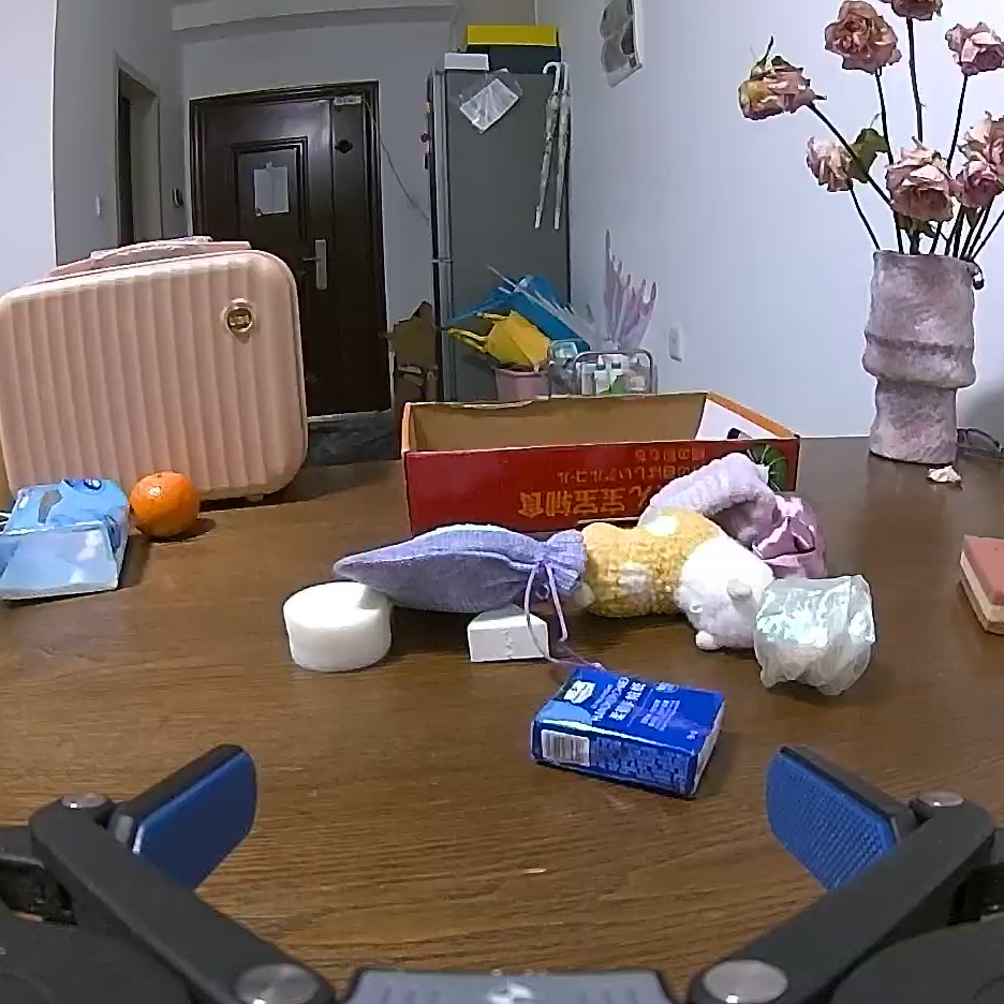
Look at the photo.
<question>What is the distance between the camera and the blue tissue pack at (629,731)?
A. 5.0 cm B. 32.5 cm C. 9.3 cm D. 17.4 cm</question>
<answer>B</answer>
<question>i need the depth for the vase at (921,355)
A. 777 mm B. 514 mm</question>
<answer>A</answer>
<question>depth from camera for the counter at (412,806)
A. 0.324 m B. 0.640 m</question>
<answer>A</answer>
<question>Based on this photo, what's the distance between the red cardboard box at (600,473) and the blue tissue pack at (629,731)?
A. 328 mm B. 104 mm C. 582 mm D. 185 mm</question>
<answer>A</answer>
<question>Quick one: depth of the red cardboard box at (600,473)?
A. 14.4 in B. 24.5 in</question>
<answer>B</answer>
